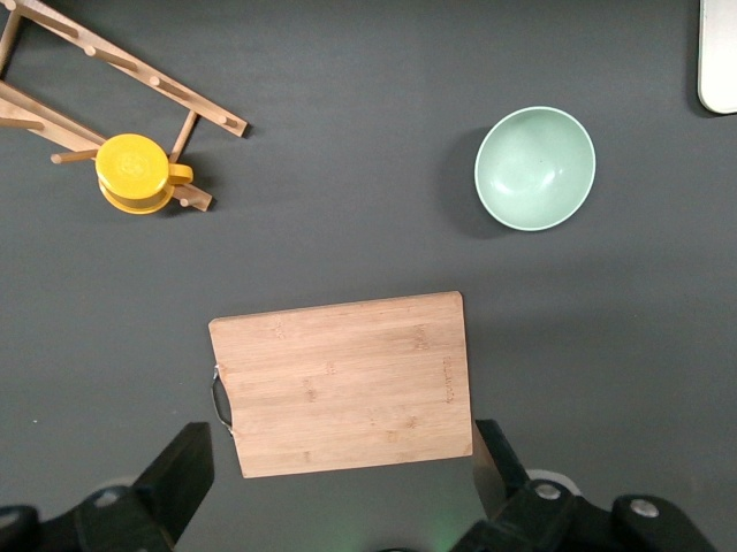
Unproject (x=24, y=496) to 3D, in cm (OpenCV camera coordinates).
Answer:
(-51.2, 31.8, 65.4)

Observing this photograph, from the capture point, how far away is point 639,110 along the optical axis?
0.529 meters

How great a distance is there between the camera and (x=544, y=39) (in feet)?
1.681

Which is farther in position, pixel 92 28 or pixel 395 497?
pixel 395 497

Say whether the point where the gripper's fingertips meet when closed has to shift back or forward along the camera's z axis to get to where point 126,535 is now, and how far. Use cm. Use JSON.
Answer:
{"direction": "back", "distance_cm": 7.8}

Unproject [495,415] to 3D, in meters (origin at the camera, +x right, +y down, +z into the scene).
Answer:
(0.173, 0.189, 0.621)

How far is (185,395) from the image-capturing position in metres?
0.617

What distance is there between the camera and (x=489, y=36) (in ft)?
1.679

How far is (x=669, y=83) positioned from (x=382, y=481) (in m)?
0.635

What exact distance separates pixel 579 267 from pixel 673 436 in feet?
0.959

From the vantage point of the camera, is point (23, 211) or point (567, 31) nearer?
point (567, 31)

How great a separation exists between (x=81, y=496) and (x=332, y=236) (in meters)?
0.542

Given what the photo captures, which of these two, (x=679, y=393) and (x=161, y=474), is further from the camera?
(x=679, y=393)

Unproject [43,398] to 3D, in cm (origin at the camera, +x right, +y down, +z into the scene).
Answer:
(-46.0, 16.5, 61.8)

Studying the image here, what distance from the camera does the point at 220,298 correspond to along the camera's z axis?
1.920ft

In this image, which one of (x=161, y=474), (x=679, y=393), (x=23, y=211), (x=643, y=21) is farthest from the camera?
(x=679, y=393)

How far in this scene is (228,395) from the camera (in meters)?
0.604

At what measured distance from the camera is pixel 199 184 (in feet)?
1.808

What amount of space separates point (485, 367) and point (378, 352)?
148 millimetres

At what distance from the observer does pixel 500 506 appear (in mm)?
116

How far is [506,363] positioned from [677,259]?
257 mm

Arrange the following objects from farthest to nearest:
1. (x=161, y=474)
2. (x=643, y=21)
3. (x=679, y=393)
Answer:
(x=679, y=393), (x=643, y=21), (x=161, y=474)

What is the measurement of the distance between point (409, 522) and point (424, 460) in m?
0.115

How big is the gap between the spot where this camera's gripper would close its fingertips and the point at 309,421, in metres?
0.473

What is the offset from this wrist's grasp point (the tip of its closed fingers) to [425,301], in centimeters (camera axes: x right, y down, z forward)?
(7.9, -3.5, 40.8)

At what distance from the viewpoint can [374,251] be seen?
57.0 centimetres

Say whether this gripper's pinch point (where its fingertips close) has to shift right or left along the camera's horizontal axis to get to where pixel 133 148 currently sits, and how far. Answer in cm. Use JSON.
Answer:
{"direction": "left", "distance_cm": 22.7}
